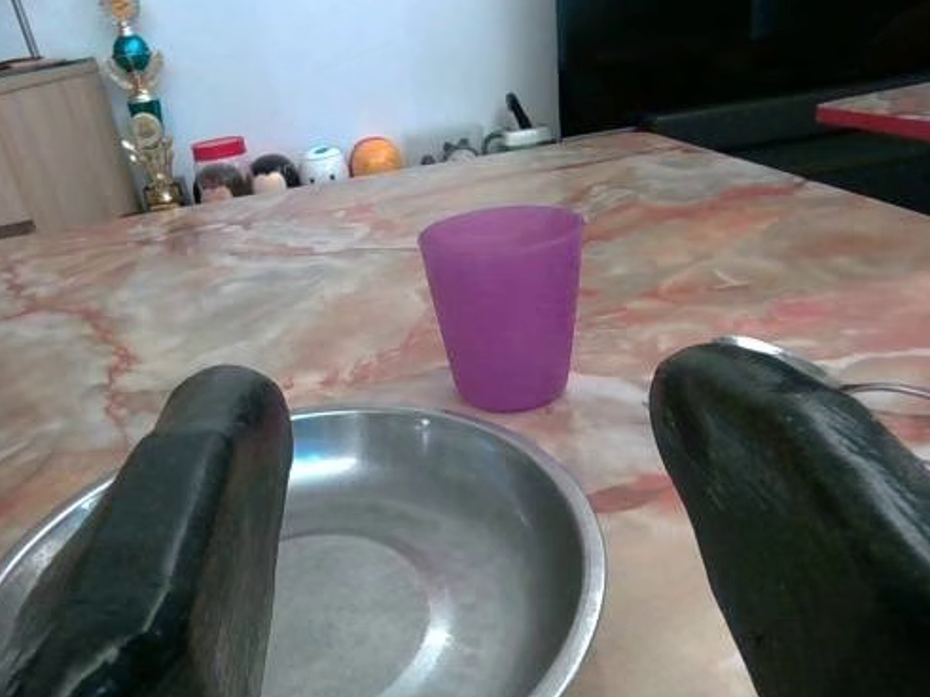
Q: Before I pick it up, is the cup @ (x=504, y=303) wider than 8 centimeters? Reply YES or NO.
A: NO.
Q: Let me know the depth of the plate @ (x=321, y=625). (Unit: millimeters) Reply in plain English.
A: The estimated depth of the plate @ (x=321, y=625) from the camera is 239 millimeters.
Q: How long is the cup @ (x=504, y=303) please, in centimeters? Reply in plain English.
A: Based on the photo, the length of the cup @ (x=504, y=303) is estimated at 9.5 centimeters.
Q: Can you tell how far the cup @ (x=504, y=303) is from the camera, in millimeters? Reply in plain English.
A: The camera sees the cup @ (x=504, y=303) at a depth of 308 millimeters.
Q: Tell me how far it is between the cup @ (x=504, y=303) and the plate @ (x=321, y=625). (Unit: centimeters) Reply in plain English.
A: The plate @ (x=321, y=625) lies at a distance from the cup @ (x=504, y=303) of about 14.7 centimeters.
